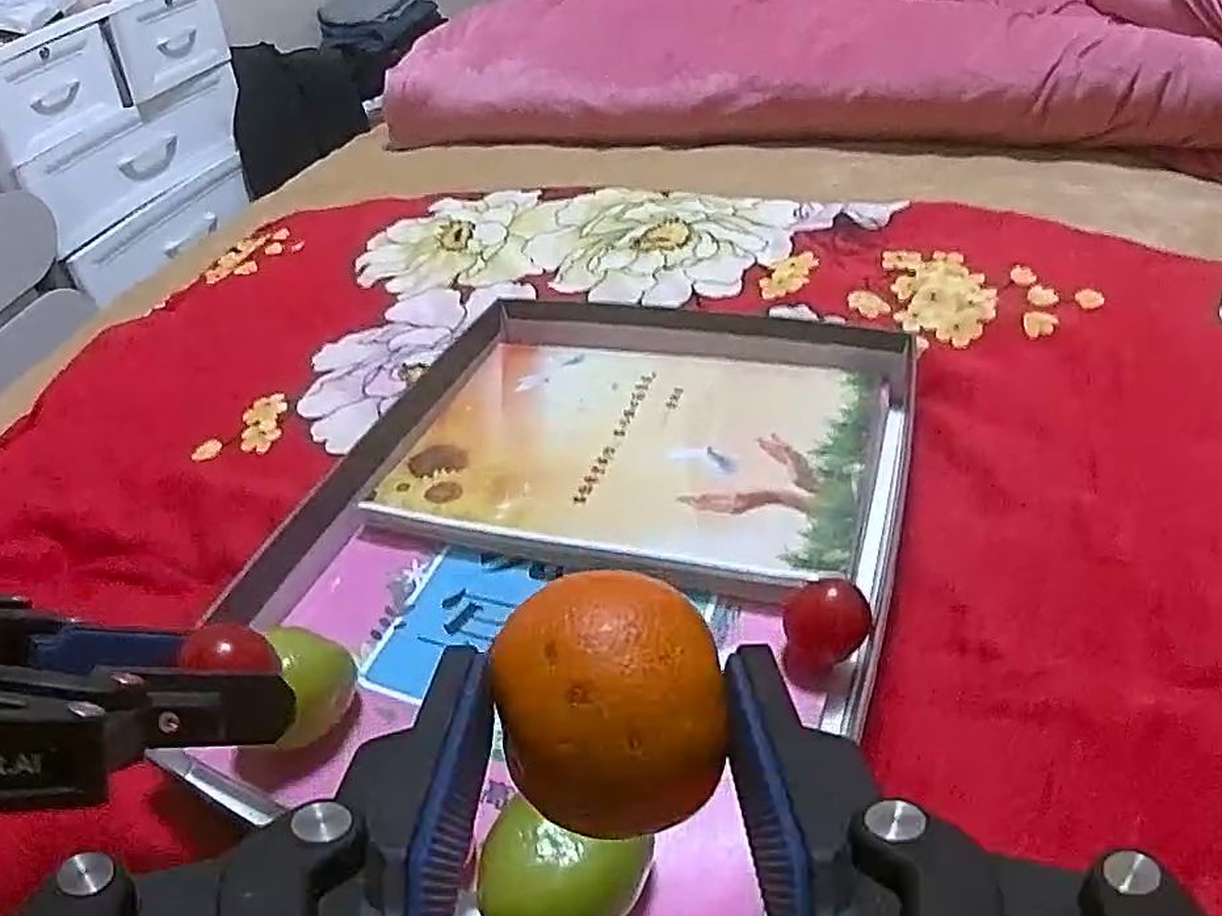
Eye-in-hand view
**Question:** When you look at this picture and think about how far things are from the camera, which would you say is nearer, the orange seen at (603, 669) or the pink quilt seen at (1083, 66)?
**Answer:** orange

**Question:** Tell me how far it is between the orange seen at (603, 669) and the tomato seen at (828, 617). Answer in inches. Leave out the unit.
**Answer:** 6.3

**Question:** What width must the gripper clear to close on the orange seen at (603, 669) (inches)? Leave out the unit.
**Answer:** 1.3

